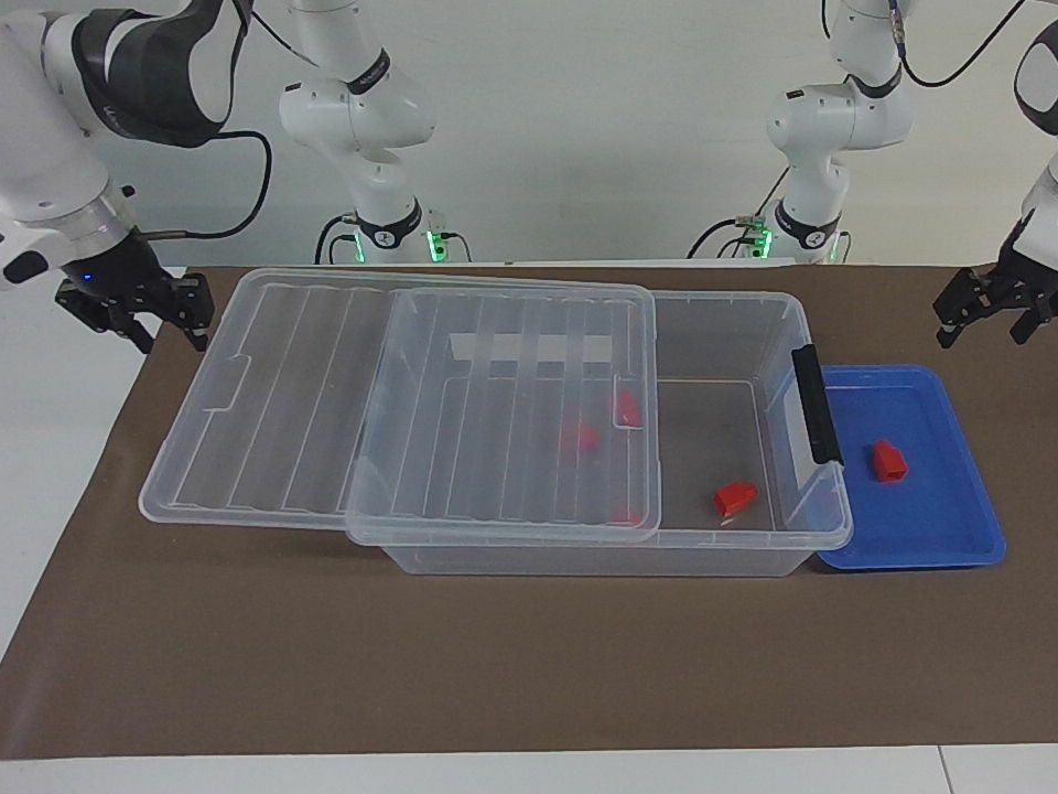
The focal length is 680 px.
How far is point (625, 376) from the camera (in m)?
0.887
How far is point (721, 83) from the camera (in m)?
1.624
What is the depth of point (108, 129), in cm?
58.1
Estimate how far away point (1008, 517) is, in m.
0.964
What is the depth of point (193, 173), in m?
1.761
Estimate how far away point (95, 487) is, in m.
0.969
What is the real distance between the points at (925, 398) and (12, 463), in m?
1.376
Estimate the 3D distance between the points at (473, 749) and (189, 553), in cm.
47.4
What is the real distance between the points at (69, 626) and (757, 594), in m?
0.879
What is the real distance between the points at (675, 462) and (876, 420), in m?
0.329
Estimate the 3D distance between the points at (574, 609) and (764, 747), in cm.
27.6
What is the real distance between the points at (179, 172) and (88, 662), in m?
1.384
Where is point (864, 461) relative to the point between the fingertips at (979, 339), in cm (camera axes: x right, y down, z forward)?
-3.8, 16.2, 23.8
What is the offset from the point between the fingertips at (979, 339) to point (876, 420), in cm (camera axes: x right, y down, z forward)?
-0.1, 10.3, 28.5
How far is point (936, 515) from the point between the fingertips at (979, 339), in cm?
30.8
